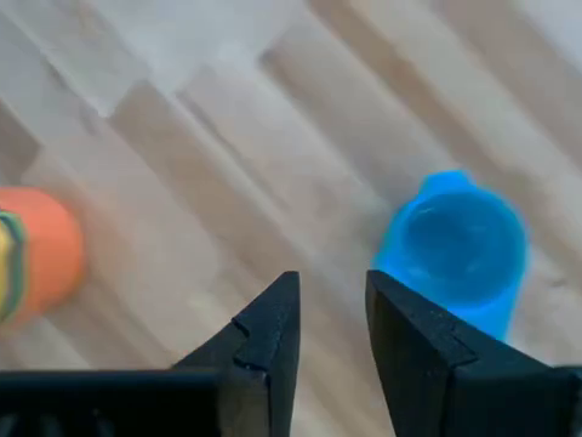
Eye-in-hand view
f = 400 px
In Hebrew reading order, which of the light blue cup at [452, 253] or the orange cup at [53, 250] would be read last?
the orange cup
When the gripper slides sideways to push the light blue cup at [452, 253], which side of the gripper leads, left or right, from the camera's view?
right
